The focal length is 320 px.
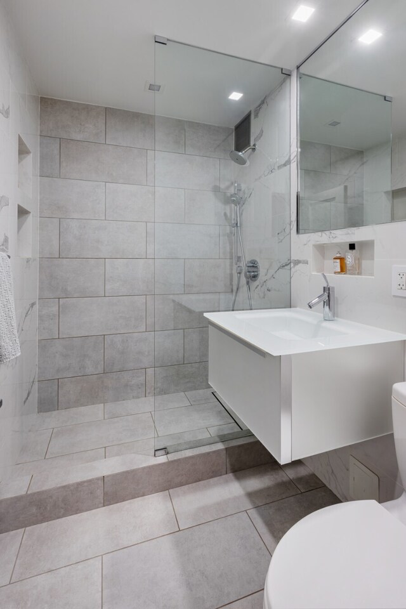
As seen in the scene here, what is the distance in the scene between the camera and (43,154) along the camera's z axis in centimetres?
232

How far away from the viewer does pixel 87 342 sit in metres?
2.50

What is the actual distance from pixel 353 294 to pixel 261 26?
1.43 m

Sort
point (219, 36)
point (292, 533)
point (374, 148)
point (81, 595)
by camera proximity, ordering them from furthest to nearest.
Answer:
point (219, 36) > point (374, 148) > point (81, 595) > point (292, 533)

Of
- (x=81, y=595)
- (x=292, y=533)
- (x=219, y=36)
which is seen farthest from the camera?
(x=219, y=36)

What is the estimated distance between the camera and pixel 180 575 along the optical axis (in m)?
1.24

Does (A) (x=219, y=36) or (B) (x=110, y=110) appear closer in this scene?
(A) (x=219, y=36)

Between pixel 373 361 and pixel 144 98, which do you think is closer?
pixel 373 361

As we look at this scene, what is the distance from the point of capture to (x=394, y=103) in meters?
1.30

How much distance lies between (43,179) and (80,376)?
150 cm

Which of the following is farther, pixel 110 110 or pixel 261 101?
pixel 110 110

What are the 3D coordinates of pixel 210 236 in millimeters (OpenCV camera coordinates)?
(44, -378, 1768)

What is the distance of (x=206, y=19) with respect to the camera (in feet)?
5.18

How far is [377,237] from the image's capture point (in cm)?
139

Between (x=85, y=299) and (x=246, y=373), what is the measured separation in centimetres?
164

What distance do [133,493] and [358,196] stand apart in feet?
6.03

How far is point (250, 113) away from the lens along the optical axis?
1.82 metres

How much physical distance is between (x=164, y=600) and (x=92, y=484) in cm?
61

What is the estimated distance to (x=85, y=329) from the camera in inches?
98.1

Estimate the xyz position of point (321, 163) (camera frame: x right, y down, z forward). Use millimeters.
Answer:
(650, -771, 1743)

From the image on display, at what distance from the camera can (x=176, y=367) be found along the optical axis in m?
1.84

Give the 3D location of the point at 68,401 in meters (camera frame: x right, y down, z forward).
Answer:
(-1.03, 0.75, 2.46)

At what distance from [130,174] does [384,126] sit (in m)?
1.79
